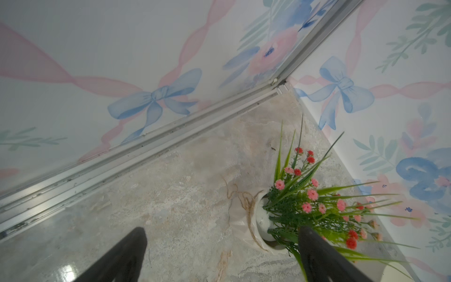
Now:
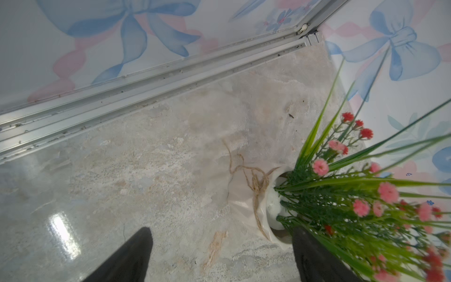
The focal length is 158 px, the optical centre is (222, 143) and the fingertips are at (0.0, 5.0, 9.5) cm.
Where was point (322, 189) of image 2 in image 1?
[288, 201]
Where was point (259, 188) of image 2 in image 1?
[249, 206]
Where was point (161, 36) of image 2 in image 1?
[172, 107]
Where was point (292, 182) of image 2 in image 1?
[271, 199]
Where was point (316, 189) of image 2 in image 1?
[284, 201]
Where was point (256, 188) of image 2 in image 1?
[247, 207]
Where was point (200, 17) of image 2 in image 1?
[197, 91]
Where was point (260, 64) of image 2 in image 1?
[244, 113]
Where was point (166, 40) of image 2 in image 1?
[174, 108]
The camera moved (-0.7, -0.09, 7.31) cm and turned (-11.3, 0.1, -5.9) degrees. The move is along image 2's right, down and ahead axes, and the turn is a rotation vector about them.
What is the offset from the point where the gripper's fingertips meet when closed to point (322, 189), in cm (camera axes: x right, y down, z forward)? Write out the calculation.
Same point in image 1: (288, 201)
Lens distortion: small
Corrected for the turn = (288, 201) rotated by (11.3, -0.1, 5.9) degrees = (280, 174)
Parallax in x = 280 - 322 = -42 px
Pixels from centre = 280 - 222 = 58 px
Depth = (focal length * move right - pixels from centre * move ahead) / parallax = (158 * (-0.7) - 58 * 7.31) / (-42) = (-110.6 - 423.98) / (-42) = -534.58 / (-42) = 12.7 cm
Right of the camera ≈ 8.1 cm
Down from the camera ≈ 3.5 cm
Offset = (right, down, depth) - fingertips = (8.1, 3.5, 12.7) - (0.0, 5.0, 9.5) = (8.1, -1.5, 3.2) cm
If I closed now, would that point be between the fingertips? no
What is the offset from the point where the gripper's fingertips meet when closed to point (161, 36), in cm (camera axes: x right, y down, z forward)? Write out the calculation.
Same point in image 1: (172, 107)
Lens distortion: small, but non-square pixels can throw off triangulation
Depth by eye ≈ 19.9 cm
Right of the camera ≈ -7.6 cm
Down from the camera ≈ -12.7 cm
Offset = (right, down, depth) - fingertips = (-7.6, -12.7, 19.9) - (0.0, 5.0, 9.5) = (-7.6, -17.7, 10.4) cm
If I closed now, would that point be between the fingertips? no
